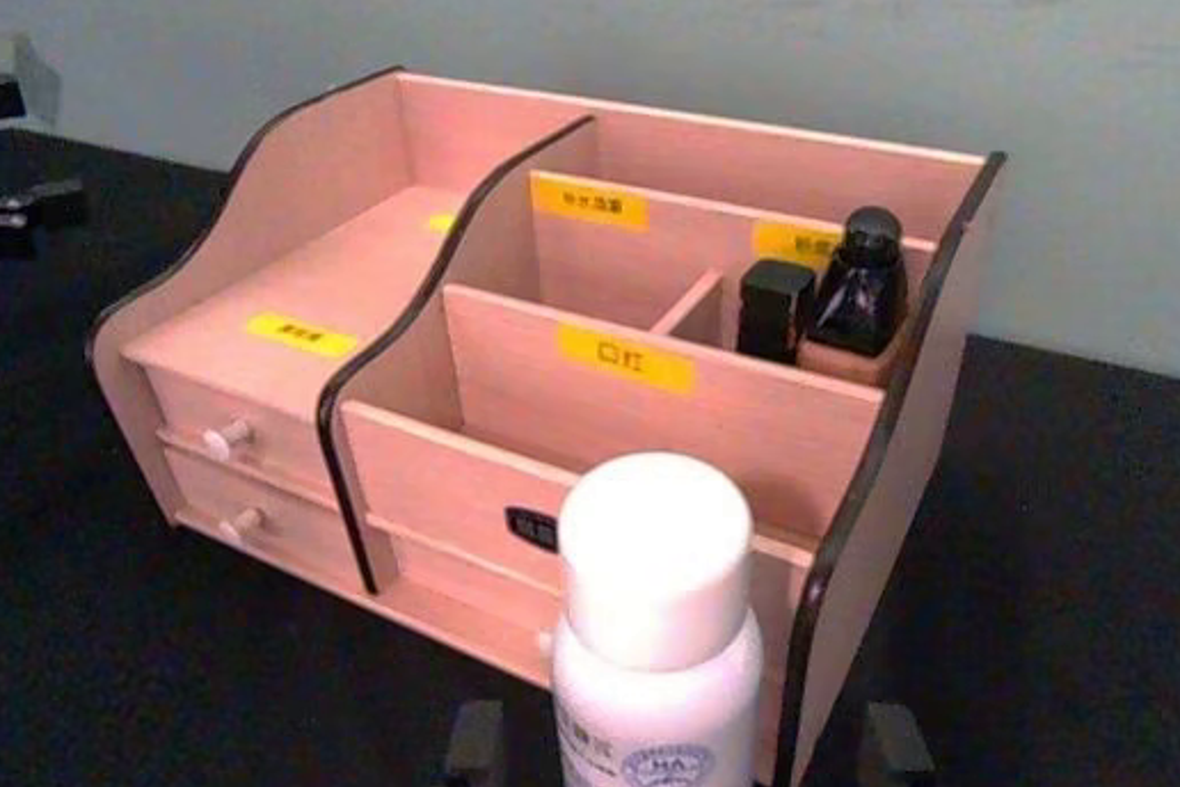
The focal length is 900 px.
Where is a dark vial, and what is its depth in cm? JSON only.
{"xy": [860, 305], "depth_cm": 26.8}
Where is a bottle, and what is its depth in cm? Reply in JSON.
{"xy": [657, 644], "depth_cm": 16.1}
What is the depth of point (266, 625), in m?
0.33
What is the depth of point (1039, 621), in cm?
32.6
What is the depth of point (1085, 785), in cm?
27.4
